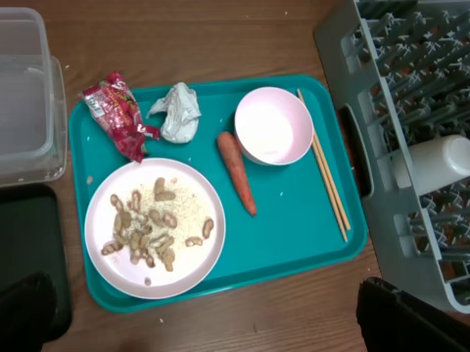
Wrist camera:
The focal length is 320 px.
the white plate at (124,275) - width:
0.187 m.
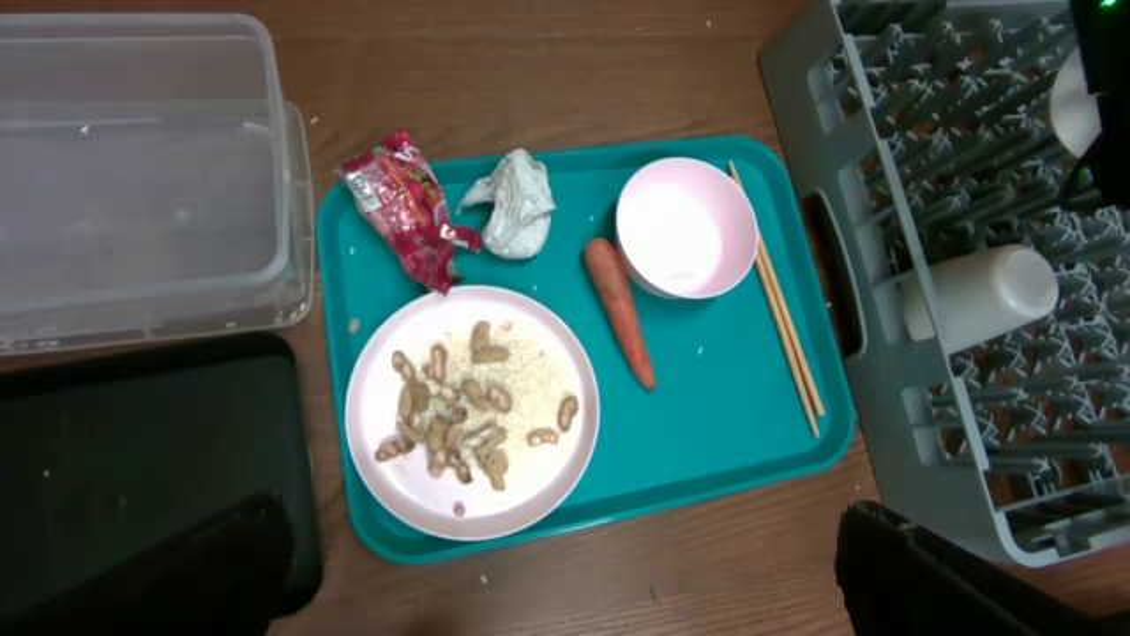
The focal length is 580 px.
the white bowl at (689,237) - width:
0.117 m.
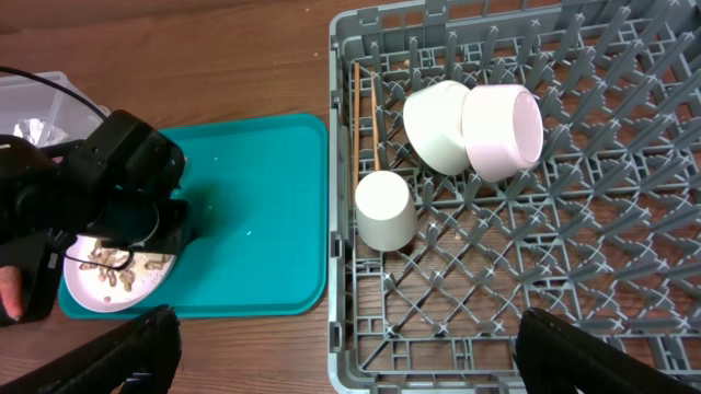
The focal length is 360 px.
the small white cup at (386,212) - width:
0.063 m.
